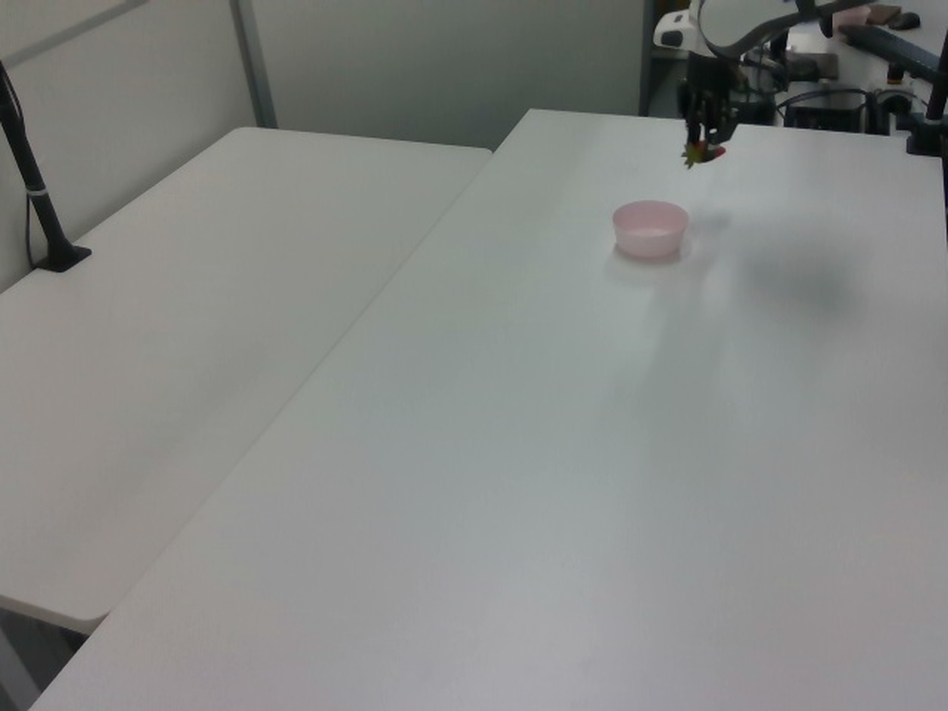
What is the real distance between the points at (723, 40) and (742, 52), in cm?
3.0
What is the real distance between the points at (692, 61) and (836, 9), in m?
0.295
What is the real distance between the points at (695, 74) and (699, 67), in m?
0.015
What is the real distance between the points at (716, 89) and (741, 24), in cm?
20.9
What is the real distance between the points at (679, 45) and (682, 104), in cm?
13.8
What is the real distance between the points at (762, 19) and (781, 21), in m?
0.024
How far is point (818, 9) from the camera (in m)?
1.048
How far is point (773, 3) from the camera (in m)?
1.077
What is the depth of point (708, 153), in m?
1.405
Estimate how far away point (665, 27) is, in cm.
129.9
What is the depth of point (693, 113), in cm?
139.7
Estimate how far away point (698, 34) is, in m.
1.270
